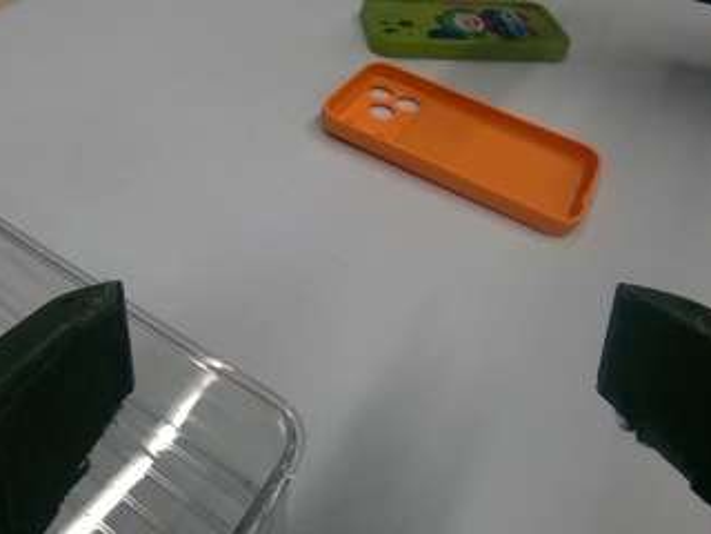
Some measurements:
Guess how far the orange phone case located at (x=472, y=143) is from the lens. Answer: The distance from the camera to the orange phone case located at (x=472, y=143) is 293 millimetres.
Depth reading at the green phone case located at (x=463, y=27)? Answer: Seen from the camera, the green phone case located at (x=463, y=27) lies at a depth of 364 millimetres.
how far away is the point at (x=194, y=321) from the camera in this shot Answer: The camera is separated from the point at (x=194, y=321) by 193 millimetres.
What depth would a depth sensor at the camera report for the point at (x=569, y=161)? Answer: The distance from the camera to the point at (x=569, y=161) comes out to 292 millimetres.
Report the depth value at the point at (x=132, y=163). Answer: The distance from the camera to the point at (x=132, y=163) comes out to 246 millimetres.
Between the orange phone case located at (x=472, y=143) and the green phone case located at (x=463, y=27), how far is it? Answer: From the green phone case located at (x=463, y=27) to the orange phone case located at (x=472, y=143) it is 127 millimetres.
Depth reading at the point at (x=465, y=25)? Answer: In camera coordinates, the point at (x=465, y=25) has a depth of 367 millimetres.
